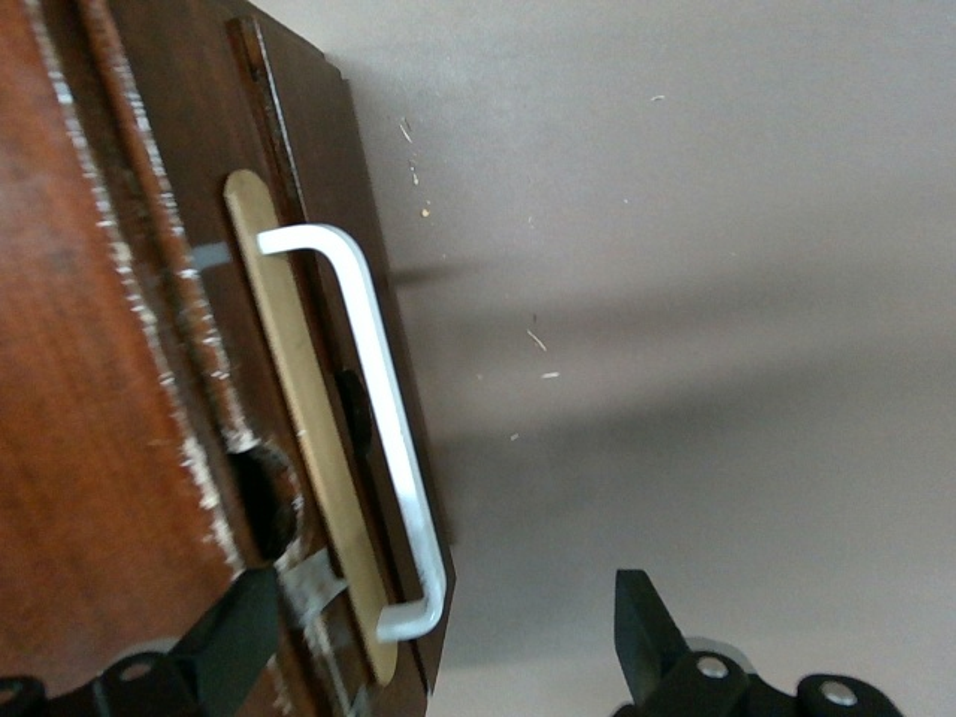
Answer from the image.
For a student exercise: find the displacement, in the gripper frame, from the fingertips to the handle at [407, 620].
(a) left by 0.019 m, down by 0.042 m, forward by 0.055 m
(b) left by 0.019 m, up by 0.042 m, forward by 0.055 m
a
